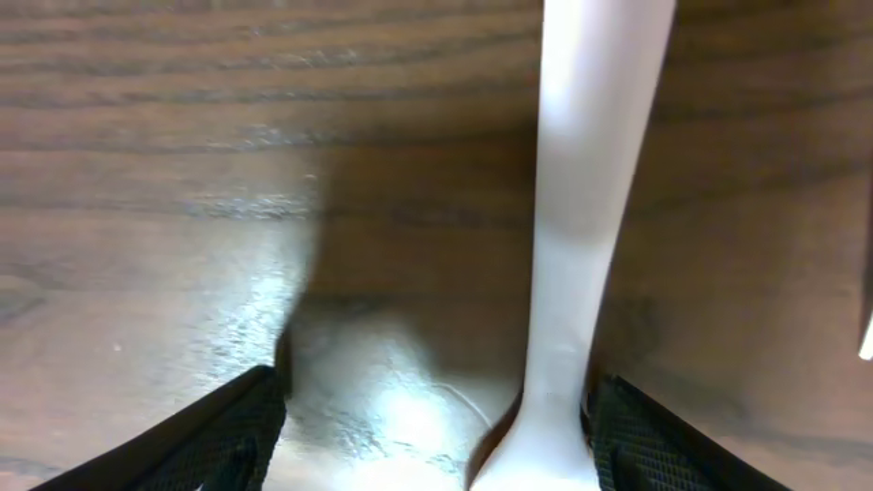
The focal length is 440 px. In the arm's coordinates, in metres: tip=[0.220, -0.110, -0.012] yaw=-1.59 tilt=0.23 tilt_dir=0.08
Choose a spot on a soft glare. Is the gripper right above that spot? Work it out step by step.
Soft glare: at (396, 408)
Where the gripper would land: (432, 393)
Gap right in the image ≈ -0.009 m
Gap up in the image ≈ -0.004 m
Image right, in the arm's axes = (cos(yaw), sin(yaw)) = (cos(-1.59), sin(-1.59)) = (-0.019, -1.000)
Image up, in the arm's axes = (-sin(yaw), cos(yaw)) = (1.000, -0.019)
Move = gap right × image right + gap up × image up = -0.009 × (-0.019, -1.000) + (-0.004) × (1.000, -0.019) = (-0.004, 0.009) m
Target = tip + move = (0.220, -0.110) + (-0.004, 0.009) = (0.216, -0.101) m
Distance to move = √((-0.004)² + 0.009²) = 0.010 m
Lined up (within 0.02 m)? 0.010 < 0.02, so yes
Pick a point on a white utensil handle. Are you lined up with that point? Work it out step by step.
White utensil handle: at (587, 162)
Where the gripper would land: (432, 393)
Gap right in the image ≈ 0.029 m
Gap up in the image ≈ 0.052 m
Image right, in the arm's axes = (cos(yaw), sin(yaw)) = (cos(-1.59), sin(-1.59)) = (-0.019, -1.000)
Image up, in the arm's axes = (-sin(yaw), cos(yaw)) = (1.000, -0.019)
Move = gap right × image right + gap up × image up = 0.029 × (-0.019, -1.000) + 0.052 × (1.000, -0.019) = (0.051, -0.030) m
Target = tip + move = (0.220, -0.110) + (0.051, -0.030) = (0.271, -0.140) m
Distance to move = √(0.051² + (-0.030)²) = 0.059 m
Lined up (within 0.02 m)? 0.059 ≥ 0.02, so no
